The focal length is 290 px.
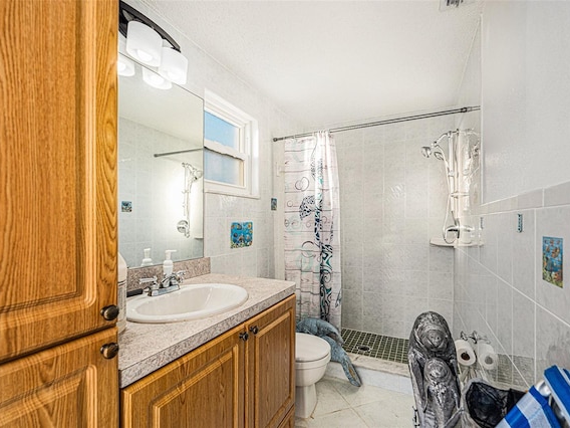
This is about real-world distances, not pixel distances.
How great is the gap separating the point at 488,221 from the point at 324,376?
175 centimetres

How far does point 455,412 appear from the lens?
0.89 metres

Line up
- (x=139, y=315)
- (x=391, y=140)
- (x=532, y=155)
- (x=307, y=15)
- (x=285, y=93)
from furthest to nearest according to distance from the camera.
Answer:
(x=391, y=140) → (x=285, y=93) → (x=307, y=15) → (x=139, y=315) → (x=532, y=155)

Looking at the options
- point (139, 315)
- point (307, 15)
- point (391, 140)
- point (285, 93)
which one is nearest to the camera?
point (139, 315)

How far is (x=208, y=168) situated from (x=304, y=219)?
92 centimetres

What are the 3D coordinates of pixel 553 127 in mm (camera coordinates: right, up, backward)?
(636, 206, -685)

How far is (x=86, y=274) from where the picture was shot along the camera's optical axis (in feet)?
1.95

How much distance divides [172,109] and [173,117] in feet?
0.14

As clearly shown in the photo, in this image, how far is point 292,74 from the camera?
7.07 ft

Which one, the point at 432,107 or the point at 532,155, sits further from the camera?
the point at 432,107

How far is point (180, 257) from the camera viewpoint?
5.51ft

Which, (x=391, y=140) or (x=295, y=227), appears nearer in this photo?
(x=295, y=227)

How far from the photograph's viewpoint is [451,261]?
107 inches

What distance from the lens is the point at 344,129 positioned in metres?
2.28

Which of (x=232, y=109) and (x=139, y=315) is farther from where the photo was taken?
(x=232, y=109)

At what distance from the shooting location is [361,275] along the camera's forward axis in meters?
3.06

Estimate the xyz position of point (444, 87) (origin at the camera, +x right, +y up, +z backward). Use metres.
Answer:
(1.30, 1.03, -2.37)

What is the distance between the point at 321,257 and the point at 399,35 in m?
1.64

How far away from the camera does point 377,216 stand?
2.99 m

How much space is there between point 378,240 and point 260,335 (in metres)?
2.08

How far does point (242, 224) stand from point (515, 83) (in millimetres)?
1736

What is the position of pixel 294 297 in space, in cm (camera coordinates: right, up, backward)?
(5, -46, -158)

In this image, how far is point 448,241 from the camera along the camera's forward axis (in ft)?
7.38
